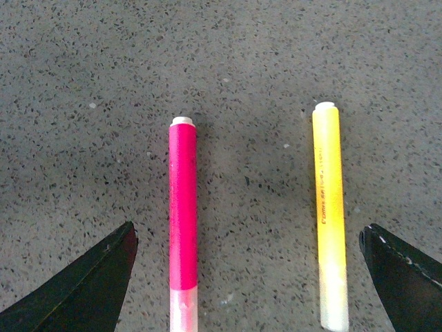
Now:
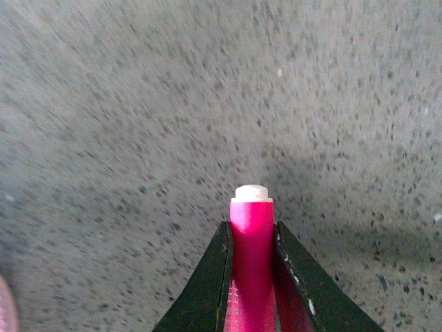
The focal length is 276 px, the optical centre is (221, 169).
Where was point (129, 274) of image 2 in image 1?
[76, 164]
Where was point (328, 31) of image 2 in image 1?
[243, 16]
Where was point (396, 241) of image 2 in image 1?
[259, 157]
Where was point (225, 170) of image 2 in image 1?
[157, 99]
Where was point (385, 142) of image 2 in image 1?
[265, 96]
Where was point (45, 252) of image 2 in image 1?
[5, 143]
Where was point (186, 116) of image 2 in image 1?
[134, 57]
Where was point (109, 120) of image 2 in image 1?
[70, 49]
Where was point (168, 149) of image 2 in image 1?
[117, 79]
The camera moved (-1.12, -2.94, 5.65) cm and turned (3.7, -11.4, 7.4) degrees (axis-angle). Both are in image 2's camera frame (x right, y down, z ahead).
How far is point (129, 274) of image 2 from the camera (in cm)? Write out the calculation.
Same point in image 1: (76, 164)
Lens distortion: small
With the camera's turn undone = (76, 164) rotated by (-3.7, 11.4, -7.4) degrees = (141, 195)
Disparity in y = 195 - 274 = -79 px
Pixels from centre = 195 - 169 = 26 px
Depth = (focal length * move down - pixels from centre * move ahead) / disparity = (276 * (-2.94) - 26 * 5.65) / (-79) = (-811.44 - 146.9) / (-79) = -958.34 / (-79) = 12.1 cm
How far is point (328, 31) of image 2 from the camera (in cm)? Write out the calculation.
Same point in image 1: (243, 16)
Lens distortion: small
With the camera's turn undone = (243, 16) rotated by (-3.7, 11.4, -7.4) degrees = (279, 30)
Disparity in x = 279 - 328 = -49 px
Pixels from centre = 279 - 221 = 58 px
Depth = (focal length * move right - pixels from centre * move ahead) / disparity = (276 * (-1.12) - 58 * 5.65) / (-49) = (-309.12 - 327.7) / (-49) = -636.82 / (-49) = 13.0 cm
